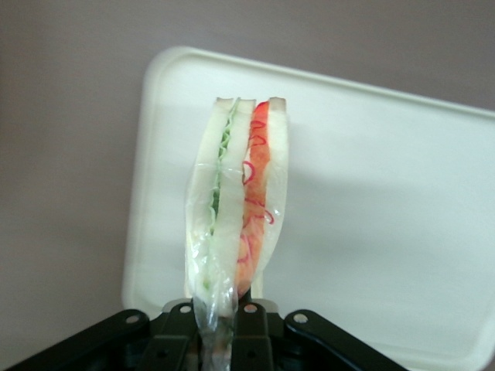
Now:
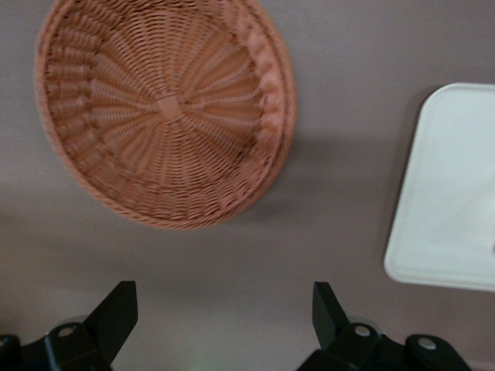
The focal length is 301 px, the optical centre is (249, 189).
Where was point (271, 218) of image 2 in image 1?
out of view
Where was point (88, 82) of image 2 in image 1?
out of view
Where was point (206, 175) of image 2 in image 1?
out of view
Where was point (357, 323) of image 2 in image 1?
on the gripper
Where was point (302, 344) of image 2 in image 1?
out of view
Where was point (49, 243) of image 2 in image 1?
out of view
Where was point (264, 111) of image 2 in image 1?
out of view
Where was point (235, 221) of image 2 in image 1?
out of view
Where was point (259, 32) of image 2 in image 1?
out of view
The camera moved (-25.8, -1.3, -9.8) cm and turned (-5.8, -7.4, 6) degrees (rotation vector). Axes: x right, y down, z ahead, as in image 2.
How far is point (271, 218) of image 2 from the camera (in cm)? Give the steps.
In image 1: out of view, so can't triangulate
Depth by eye ≈ 42.0 cm
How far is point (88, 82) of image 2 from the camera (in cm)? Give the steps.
In image 1: out of view, so can't triangulate
Depth by eye ≈ 36.7 cm
